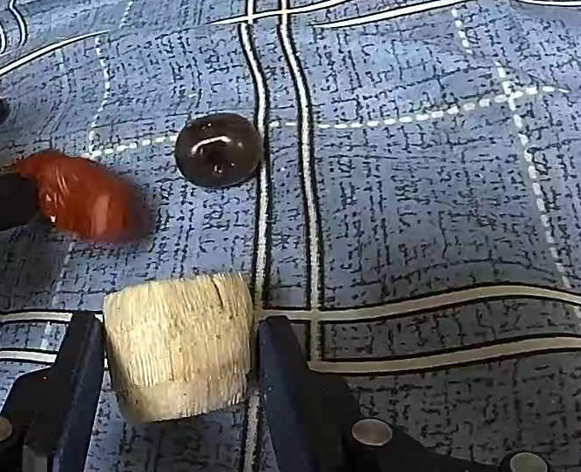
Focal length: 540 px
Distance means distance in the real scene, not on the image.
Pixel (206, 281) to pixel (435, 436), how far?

6.6 cm

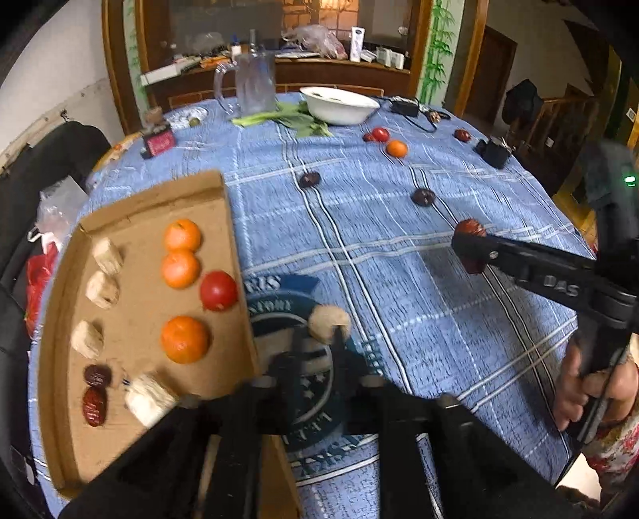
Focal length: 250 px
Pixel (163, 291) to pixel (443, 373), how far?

23.8 cm

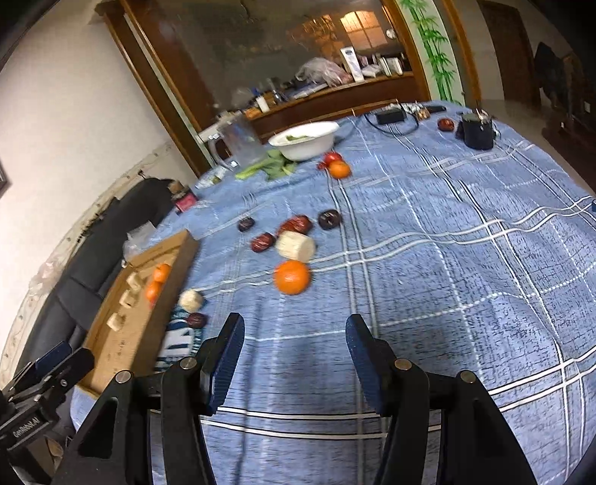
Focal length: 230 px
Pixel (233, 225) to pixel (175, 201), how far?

27.2 cm

